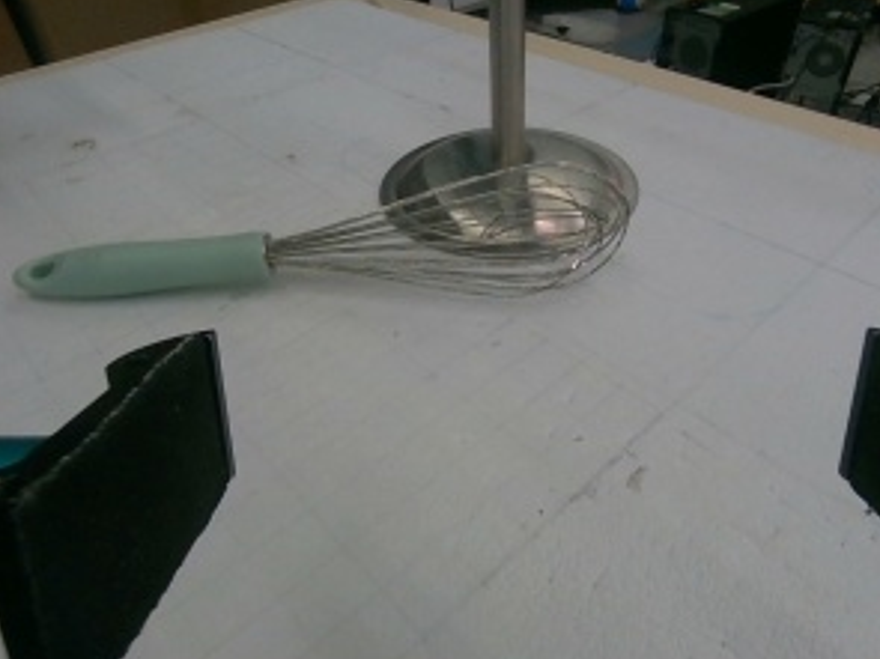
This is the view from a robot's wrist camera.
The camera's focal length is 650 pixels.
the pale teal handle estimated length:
12 centimetres
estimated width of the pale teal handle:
2 centimetres
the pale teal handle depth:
30 centimetres
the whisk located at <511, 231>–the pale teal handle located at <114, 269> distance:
19 centimetres
